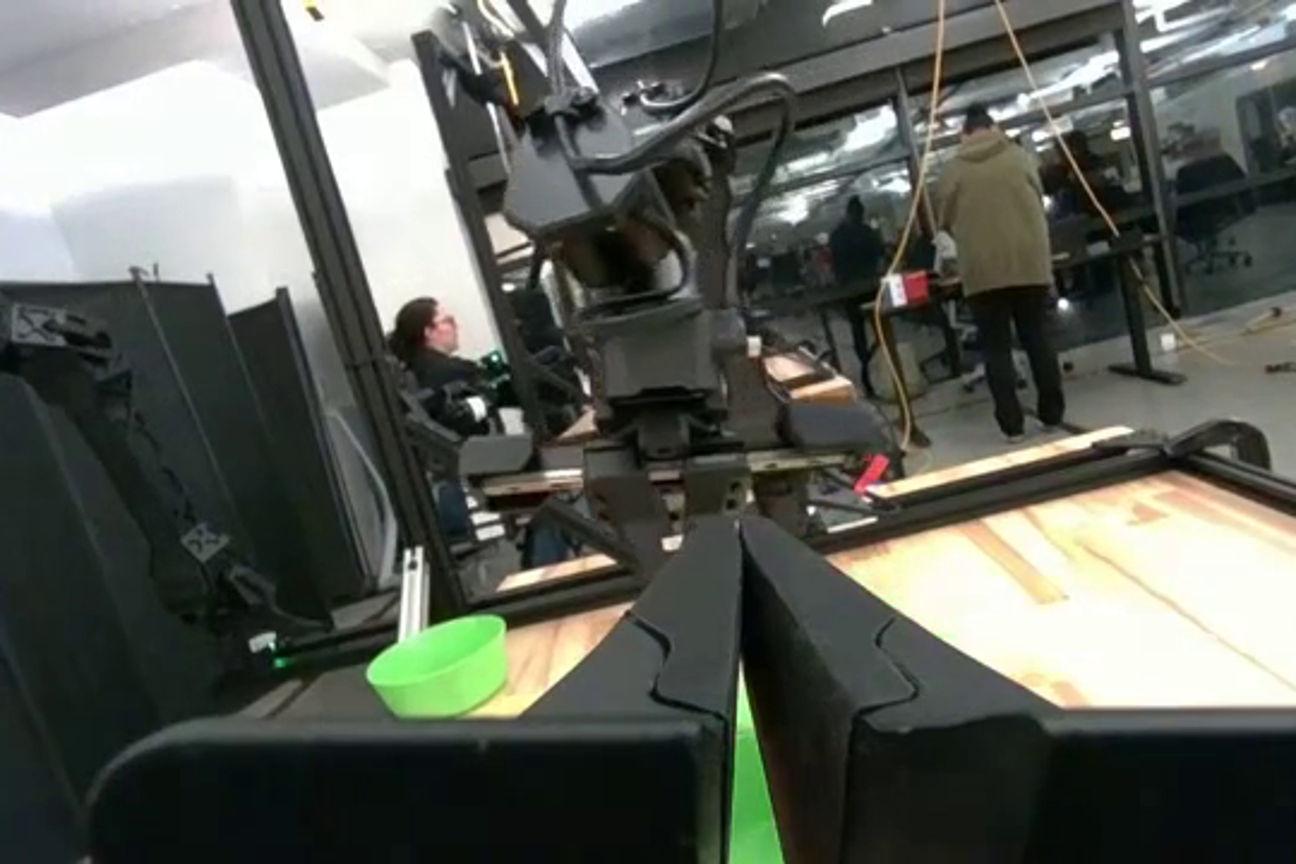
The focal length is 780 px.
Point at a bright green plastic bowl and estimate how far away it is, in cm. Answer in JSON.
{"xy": [442, 670], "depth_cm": 60.8}
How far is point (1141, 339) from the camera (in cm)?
359.0
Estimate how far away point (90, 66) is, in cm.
332.1
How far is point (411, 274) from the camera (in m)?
3.53
